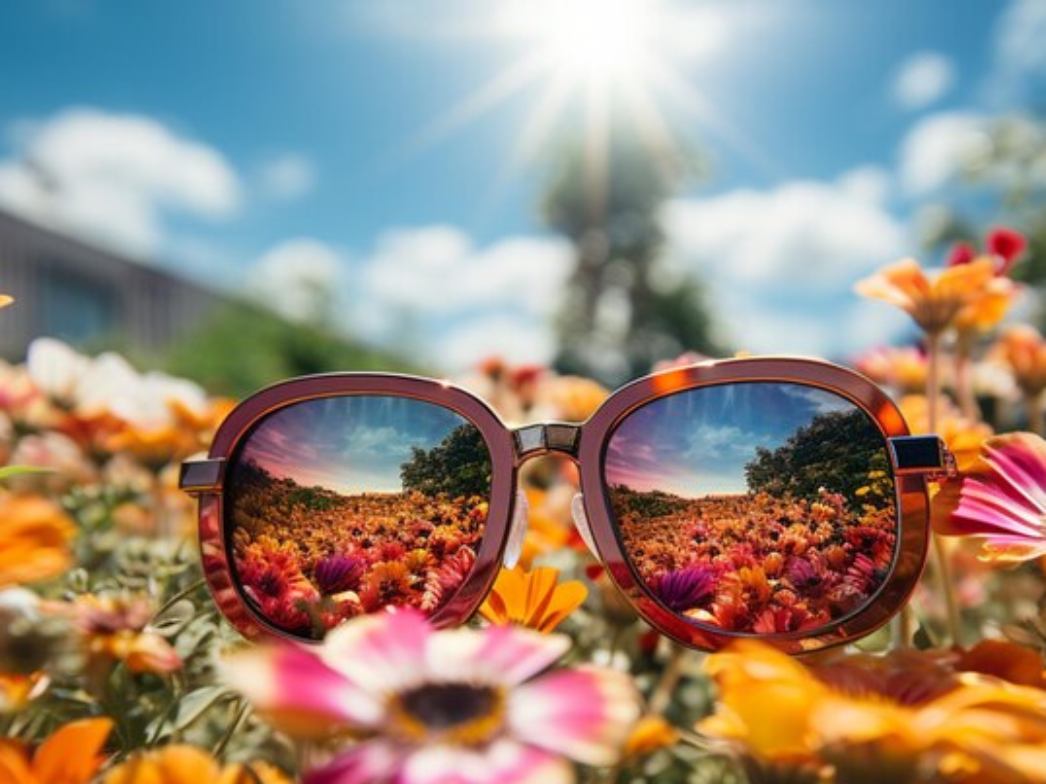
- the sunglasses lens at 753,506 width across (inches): 2
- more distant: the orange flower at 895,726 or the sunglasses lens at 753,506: sunglasses lens
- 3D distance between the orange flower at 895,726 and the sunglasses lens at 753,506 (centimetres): 11
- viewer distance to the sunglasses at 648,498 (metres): 0.25
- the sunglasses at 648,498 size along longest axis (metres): 0.17
